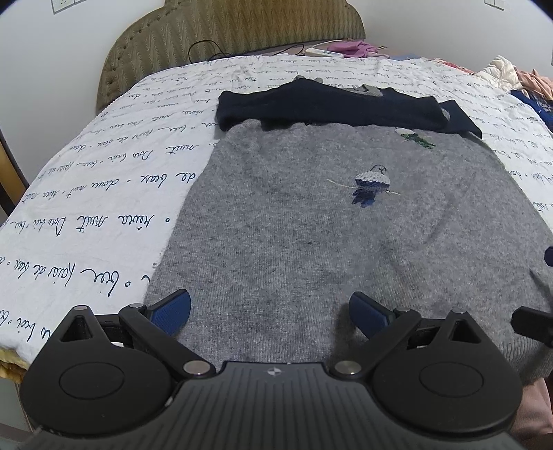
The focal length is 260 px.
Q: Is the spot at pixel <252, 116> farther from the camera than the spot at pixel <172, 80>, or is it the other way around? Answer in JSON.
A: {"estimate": "spot at pixel <172, 80>"}
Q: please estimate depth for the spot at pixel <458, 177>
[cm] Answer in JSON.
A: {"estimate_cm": 22.9}
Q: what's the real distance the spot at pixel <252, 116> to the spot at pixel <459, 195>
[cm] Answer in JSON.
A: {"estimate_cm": 26.0}
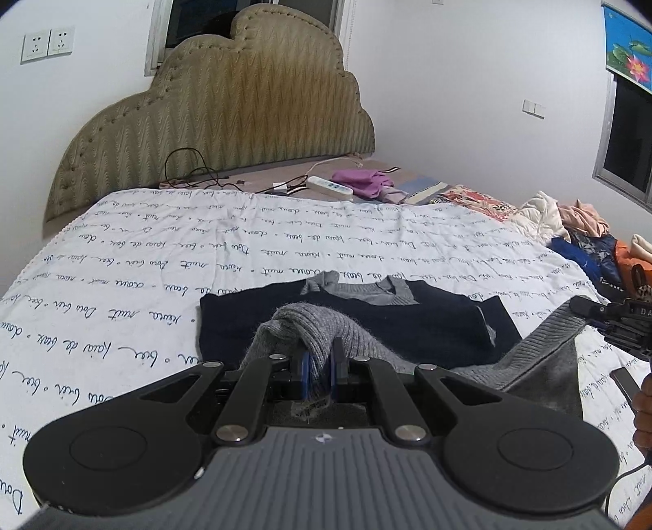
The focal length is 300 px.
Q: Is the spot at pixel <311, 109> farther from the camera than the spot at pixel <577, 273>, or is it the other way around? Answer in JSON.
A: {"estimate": "spot at pixel <311, 109>"}
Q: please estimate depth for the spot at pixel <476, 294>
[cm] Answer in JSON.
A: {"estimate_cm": 49.8}
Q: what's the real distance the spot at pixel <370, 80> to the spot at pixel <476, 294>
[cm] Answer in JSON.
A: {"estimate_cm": 190.7}
